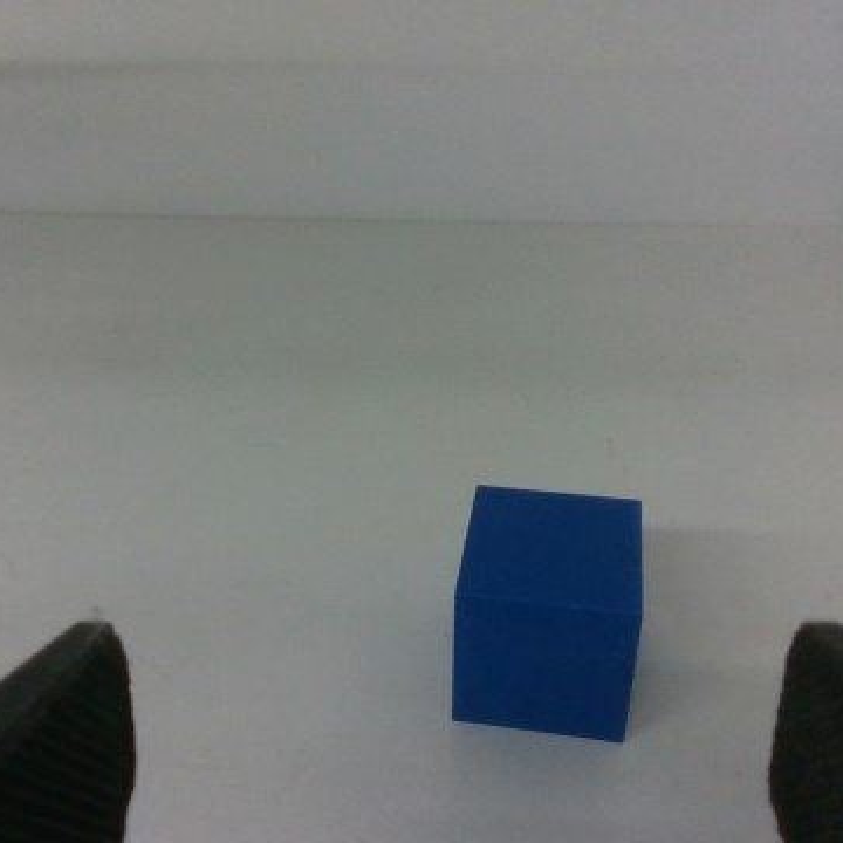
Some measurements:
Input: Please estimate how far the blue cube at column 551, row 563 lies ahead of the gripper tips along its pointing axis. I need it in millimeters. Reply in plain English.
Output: Measured along the approach axis, the fingertips are short of the blue cube at column 551, row 563 by 158 mm.
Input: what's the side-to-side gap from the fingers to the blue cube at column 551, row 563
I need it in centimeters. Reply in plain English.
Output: Seen from the wrist camera, the blue cube at column 551, row 563 is offset from the fingertips by 3.4 cm right.
